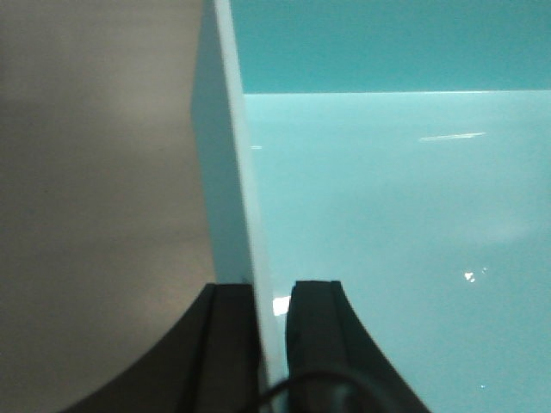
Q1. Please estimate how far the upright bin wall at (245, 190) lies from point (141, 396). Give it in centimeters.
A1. 5.2 cm

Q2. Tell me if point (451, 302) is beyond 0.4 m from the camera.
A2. no

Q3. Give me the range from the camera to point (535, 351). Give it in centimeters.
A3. 22.3 cm

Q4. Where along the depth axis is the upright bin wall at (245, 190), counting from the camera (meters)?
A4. 0.106 m

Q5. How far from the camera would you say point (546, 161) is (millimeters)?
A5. 252 mm

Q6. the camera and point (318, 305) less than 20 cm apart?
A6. yes

